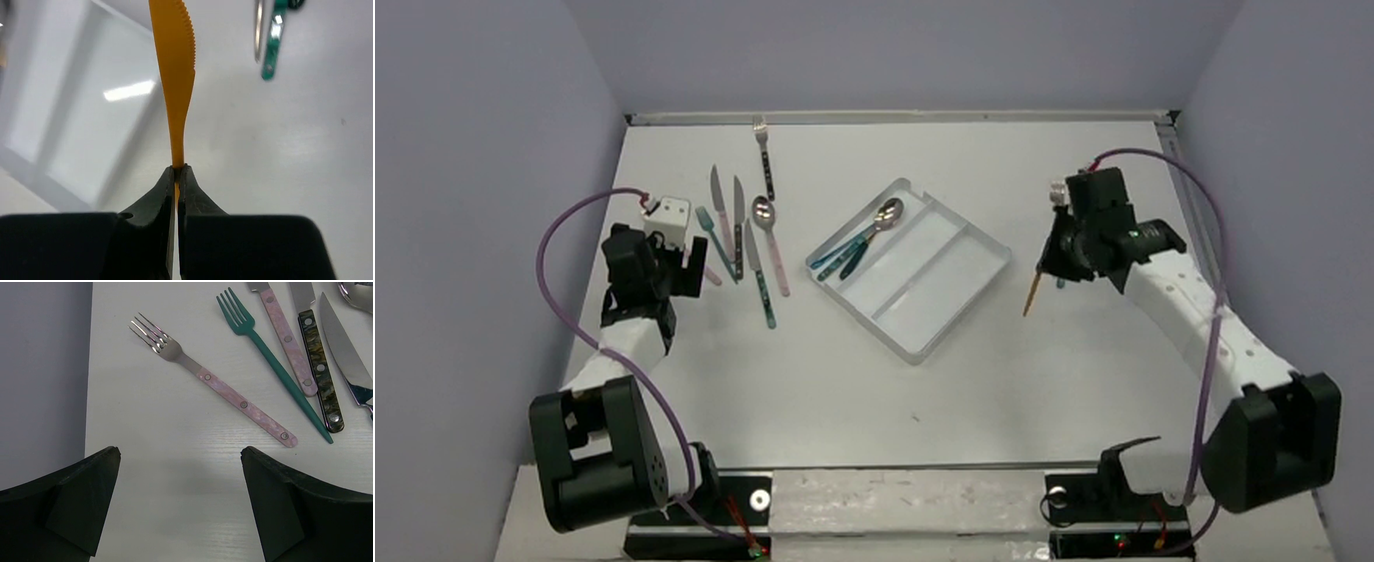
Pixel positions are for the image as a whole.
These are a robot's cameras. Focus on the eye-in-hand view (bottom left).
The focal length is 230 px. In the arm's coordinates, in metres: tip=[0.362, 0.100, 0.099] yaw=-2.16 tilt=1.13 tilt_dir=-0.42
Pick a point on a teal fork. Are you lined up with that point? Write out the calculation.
Teal fork: at (281, 369)
Going straight down, the gripper lands at: (211, 458)
Offset right in the image ≈ 0.071 m
Offset up in the image ≈ 0.077 m
Image right, in the arm's axes = (cos(yaw), sin(yaw)) = (cos(-2.16), sin(-2.16)) = (-0.556, -0.831)
Image up, in the arm's axes = (-sin(yaw), cos(yaw)) = (0.831, -0.556)
Move = offset right × image right + offset up × image up = 0.071 × (-0.556, -0.831) + 0.077 × (0.831, -0.556) = (0.025, -0.102) m
Goal = tip + move = (0.362, 0.100) + (0.025, -0.102) = (0.387, -0.002) m
Length of the move = √(0.025² + (-0.102)²) = 0.105 m
Lined up (within 0.02 m)? 0.105 ≥ 0.02, so no
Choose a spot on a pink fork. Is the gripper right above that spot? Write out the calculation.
Pink fork: at (215, 384)
Going straight down, the gripper lands at: (211, 458)
Offset right in the image ≈ 0.009 m
Offset up in the image ≈ 0.072 m
Image right, in the arm's axes = (cos(yaw), sin(yaw)) = (cos(-2.16), sin(-2.16)) = (-0.556, -0.831)
Image up, in the arm's axes = (-sin(yaw), cos(yaw)) = (0.831, -0.556)
Move = offset right × image right + offset up × image up = 0.009 × (-0.556, -0.831) + 0.072 × (0.831, -0.556) = (0.055, -0.048) m
Goal = tip + move = (0.362, 0.100) + (0.055, -0.048) = (0.417, 0.052) m
Length of the move = √(0.055² + (-0.048)²) = 0.073 m
Lined up (within 0.02 m)? 0.073 ≥ 0.02, so no
